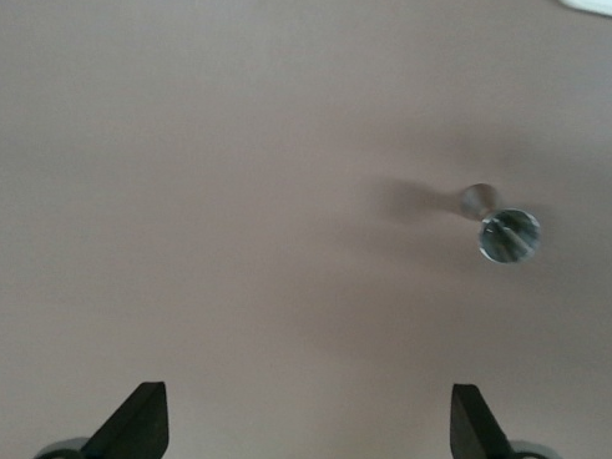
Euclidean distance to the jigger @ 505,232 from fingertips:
28 cm
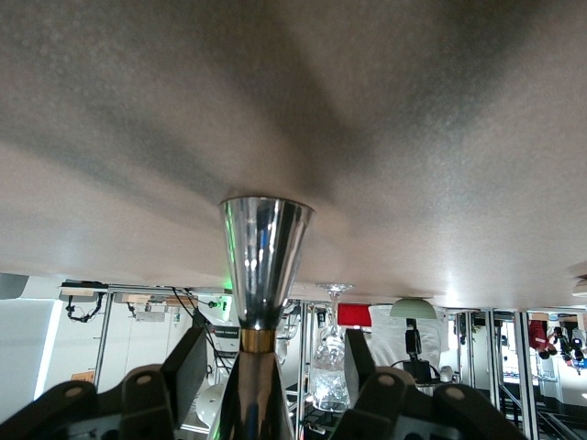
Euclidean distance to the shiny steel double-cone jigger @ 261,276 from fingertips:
6 cm
